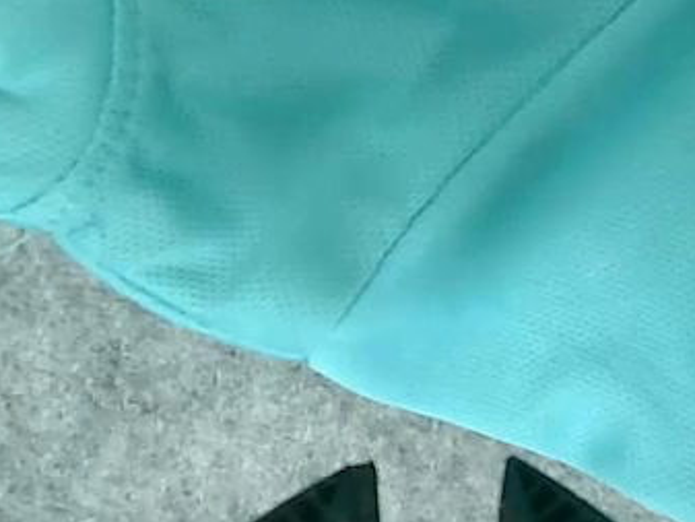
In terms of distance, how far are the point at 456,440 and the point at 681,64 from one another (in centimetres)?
8.0

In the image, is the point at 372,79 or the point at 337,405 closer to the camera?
the point at 372,79

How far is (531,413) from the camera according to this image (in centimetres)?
16.7

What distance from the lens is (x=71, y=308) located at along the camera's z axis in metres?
0.184

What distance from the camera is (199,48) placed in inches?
6.10

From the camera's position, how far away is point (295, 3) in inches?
6.14

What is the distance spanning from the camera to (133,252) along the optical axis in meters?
0.156

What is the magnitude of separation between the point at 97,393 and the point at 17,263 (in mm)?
29

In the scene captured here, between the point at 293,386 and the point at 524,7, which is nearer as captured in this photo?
the point at 524,7

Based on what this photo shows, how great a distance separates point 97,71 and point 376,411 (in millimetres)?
79

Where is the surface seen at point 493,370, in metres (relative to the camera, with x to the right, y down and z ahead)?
(0.027, 0.020, 0.167)

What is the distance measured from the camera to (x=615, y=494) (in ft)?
0.579

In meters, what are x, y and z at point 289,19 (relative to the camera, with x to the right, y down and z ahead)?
(-0.009, -0.039, 0.156)

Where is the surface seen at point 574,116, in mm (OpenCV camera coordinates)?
(39, -25, 158)

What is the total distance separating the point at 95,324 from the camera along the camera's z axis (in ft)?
0.605

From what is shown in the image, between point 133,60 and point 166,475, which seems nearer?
point 133,60

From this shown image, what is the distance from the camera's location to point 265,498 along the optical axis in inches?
7.44

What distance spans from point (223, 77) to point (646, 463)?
0.100m

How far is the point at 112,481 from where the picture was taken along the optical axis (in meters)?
0.193

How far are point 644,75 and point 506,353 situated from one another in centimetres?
5.4
